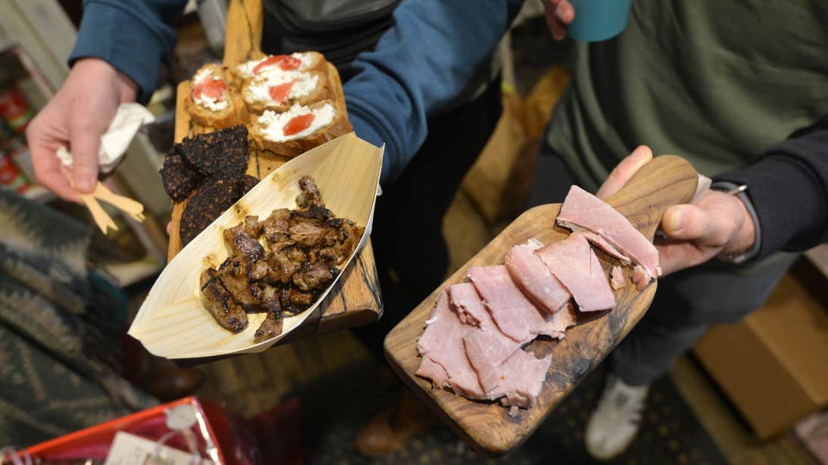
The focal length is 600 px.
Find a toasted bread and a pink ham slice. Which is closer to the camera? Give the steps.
Toasted bread: pixel (302, 136), depth ~ 52.7 cm
Pink ham slice: pixel (447, 351), depth ~ 45.4 cm
Comparison: 45.4 < 52.7
Closer: pink ham slice
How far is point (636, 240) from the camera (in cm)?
48.5
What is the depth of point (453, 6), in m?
0.561
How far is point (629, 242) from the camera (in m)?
0.486
